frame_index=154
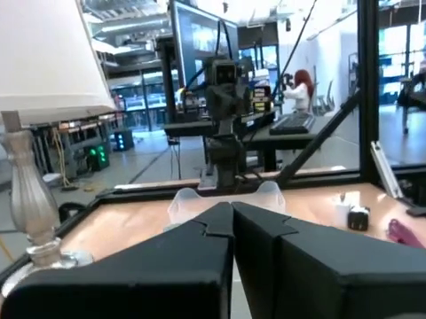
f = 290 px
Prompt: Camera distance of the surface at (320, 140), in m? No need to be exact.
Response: Around 0.8 metres

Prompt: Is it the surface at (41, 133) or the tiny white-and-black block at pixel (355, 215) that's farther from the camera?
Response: The surface at (41, 133)

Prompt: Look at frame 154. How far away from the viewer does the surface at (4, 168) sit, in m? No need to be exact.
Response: Around 4.6 metres

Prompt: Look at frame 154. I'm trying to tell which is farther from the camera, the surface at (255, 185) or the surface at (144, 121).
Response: The surface at (144, 121)

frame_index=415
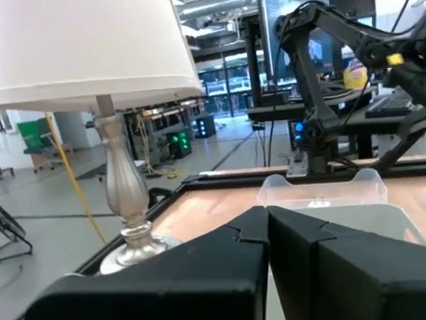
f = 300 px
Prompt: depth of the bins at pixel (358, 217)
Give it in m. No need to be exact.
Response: Around 0.4 metres

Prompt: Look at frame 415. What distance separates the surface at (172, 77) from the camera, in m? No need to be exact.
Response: Around 0.4 metres

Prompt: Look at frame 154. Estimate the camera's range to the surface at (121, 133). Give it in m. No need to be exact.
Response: Around 4.8 metres

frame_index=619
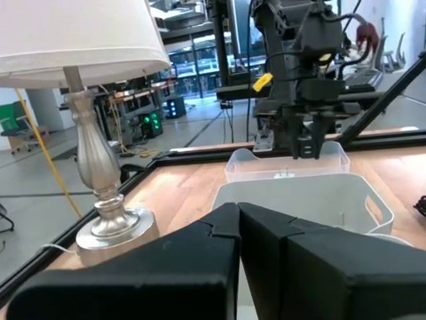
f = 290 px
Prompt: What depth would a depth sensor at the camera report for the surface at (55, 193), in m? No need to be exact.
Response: Around 3.2 metres

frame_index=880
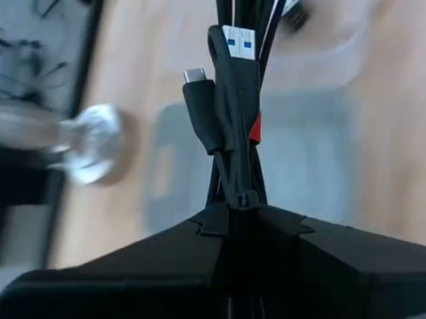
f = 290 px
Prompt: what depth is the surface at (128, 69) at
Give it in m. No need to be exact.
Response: Around 0.5 metres

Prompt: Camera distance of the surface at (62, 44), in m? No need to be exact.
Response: Around 2.4 metres

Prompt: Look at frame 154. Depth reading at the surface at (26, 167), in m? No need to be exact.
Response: Around 0.4 metres

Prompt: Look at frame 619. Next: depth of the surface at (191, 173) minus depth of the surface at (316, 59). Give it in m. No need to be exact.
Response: Around 0.3 metres

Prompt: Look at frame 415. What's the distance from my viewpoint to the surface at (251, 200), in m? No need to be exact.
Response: Around 0.7 metres

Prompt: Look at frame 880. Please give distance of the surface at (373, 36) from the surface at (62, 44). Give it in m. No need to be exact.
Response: Around 2.7 metres

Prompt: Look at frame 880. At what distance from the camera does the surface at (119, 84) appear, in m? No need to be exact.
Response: Around 0.5 metres

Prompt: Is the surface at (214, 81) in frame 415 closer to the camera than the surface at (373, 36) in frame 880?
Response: No

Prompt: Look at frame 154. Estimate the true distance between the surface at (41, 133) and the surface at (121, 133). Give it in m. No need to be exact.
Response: Around 1.2 metres

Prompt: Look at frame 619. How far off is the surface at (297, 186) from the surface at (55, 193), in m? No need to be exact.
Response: Around 3.4 metres

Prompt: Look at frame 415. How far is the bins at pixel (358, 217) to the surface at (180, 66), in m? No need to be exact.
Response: Around 0.3 metres

